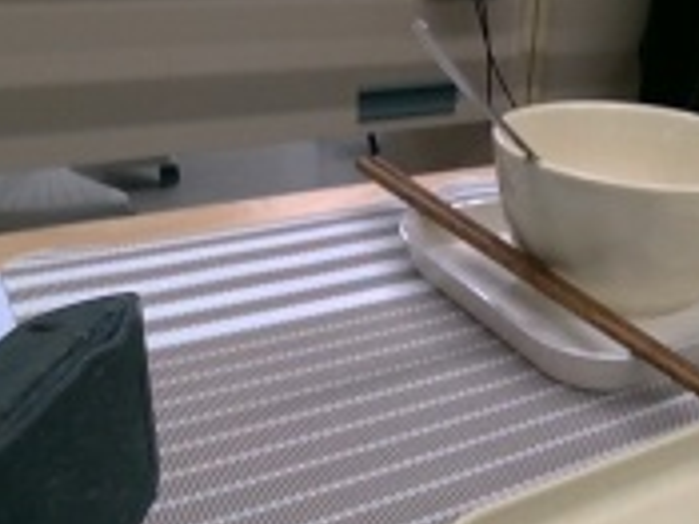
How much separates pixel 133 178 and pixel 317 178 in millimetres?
454

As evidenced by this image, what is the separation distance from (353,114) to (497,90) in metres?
0.30

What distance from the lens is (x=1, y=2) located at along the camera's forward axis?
1291 millimetres

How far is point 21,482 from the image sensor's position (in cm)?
7.0

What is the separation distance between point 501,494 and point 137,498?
0.18 metres

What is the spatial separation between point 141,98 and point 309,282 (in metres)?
1.13

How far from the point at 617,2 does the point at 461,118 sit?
0.41 metres

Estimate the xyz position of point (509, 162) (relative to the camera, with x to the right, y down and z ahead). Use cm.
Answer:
(6.2, -3.9, 33.0)

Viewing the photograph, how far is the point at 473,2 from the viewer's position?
1.59 metres

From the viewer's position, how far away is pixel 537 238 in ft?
1.10

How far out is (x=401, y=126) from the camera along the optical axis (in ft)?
5.41

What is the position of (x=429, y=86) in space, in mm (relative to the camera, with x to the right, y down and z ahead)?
(155, -331, 1632)

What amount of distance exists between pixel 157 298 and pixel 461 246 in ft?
0.47

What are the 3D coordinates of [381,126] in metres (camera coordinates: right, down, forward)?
(0.065, -0.254, 1.633)

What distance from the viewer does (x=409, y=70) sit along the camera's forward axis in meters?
1.60

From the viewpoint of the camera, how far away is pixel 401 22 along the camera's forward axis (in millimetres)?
1552

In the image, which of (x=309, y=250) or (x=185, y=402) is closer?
(x=185, y=402)

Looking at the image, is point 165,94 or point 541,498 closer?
point 541,498

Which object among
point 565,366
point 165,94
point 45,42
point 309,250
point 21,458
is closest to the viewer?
point 21,458

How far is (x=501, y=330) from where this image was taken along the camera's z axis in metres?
0.33

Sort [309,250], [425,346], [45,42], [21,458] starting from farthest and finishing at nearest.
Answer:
[45,42], [309,250], [425,346], [21,458]

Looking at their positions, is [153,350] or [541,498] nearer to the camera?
[541,498]

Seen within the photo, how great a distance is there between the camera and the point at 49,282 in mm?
380
